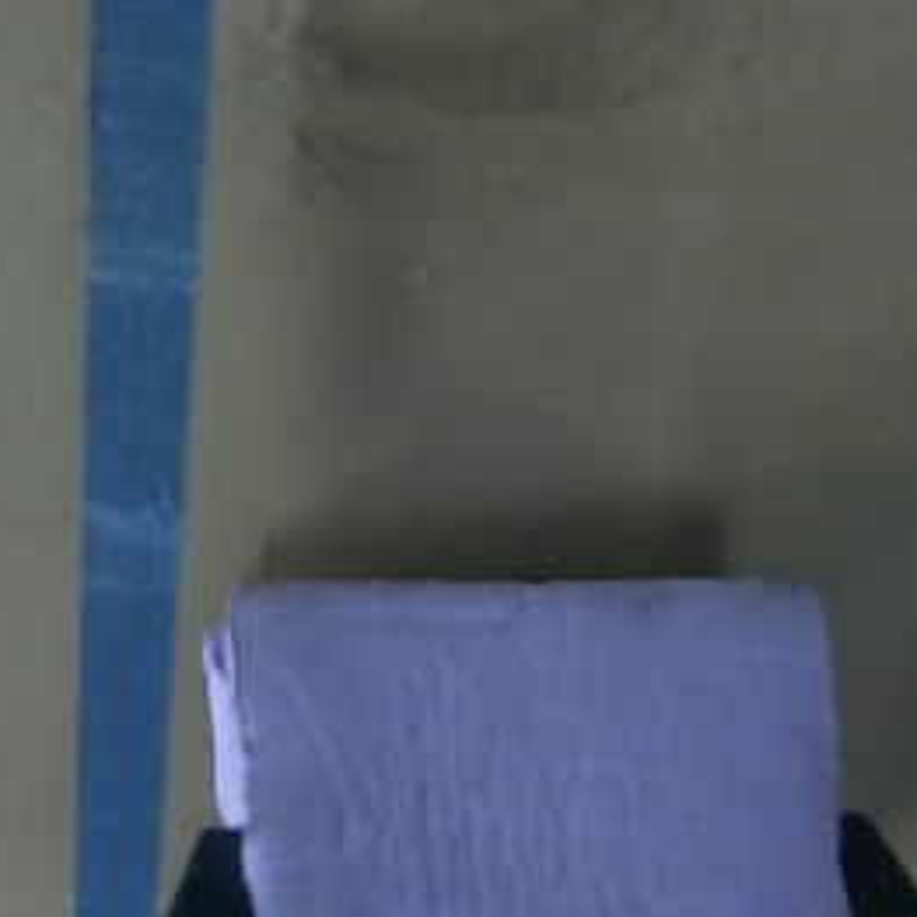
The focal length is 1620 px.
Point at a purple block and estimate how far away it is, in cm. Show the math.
Location: (533, 810)
Edges: (245, 867), (836, 862)
Apparent span = √((836 − 245)² + (867 − 862)²) = 591 px
True span ≈ 5.1 cm
Depth = focal length × true span ÷ apparent span = 1620 × 5.1 ÷ 591 = 14.0 cm
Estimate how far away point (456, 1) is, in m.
0.13
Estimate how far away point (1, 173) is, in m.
0.14
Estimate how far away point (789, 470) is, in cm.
16.3
